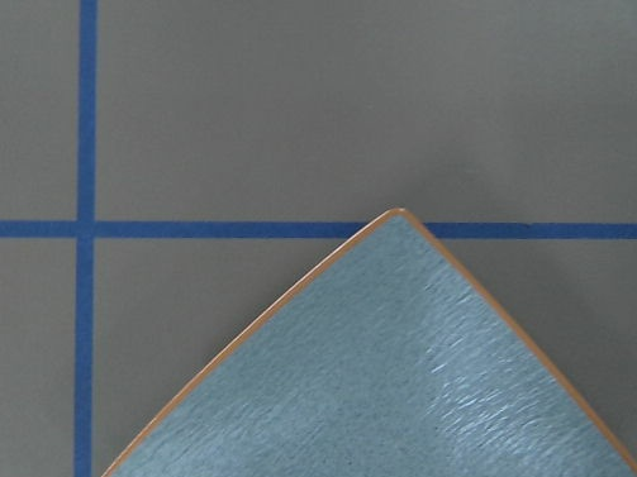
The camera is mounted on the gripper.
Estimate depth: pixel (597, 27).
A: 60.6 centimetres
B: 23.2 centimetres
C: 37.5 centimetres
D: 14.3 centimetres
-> C: 37.5 centimetres
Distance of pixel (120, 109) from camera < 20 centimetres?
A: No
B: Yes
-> A: No
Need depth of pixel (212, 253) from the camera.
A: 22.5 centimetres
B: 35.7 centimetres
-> B: 35.7 centimetres
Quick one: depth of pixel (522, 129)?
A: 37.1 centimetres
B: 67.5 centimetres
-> A: 37.1 centimetres
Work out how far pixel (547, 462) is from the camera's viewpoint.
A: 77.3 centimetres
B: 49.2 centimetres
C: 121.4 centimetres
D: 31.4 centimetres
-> D: 31.4 centimetres
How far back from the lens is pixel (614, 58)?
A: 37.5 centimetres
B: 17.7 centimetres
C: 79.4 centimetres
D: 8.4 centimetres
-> A: 37.5 centimetres
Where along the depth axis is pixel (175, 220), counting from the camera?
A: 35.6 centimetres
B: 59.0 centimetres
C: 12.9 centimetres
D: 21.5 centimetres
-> A: 35.6 centimetres
